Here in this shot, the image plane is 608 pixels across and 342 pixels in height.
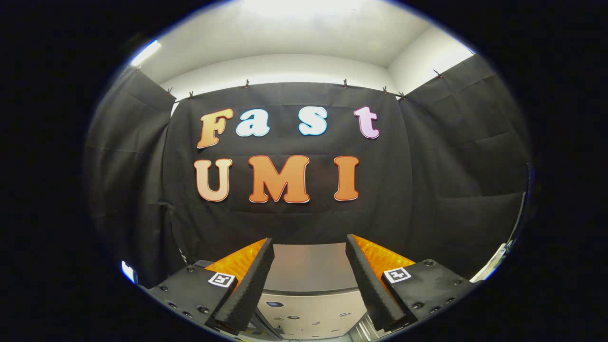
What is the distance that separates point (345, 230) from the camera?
933 millimetres

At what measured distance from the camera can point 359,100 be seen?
3.373ft

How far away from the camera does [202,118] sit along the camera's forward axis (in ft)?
3.054

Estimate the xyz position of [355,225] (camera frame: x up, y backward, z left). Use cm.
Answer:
(-36.4, -93.9, -30.6)

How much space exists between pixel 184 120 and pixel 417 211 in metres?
2.003

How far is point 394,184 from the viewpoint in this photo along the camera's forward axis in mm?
971

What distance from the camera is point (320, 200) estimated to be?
0.932m

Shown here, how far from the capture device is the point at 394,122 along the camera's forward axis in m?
1.028

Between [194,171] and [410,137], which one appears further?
[410,137]

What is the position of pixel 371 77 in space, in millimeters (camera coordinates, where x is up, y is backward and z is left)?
(1333, -1336, -733)

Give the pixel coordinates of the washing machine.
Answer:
(308, 285)

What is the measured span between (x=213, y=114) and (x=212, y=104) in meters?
0.133

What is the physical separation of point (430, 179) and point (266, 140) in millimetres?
1155

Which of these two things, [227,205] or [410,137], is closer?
[227,205]

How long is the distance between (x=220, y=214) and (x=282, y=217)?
0.435 meters

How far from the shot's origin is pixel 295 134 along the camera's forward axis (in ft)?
3.143

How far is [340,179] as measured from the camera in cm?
94.6
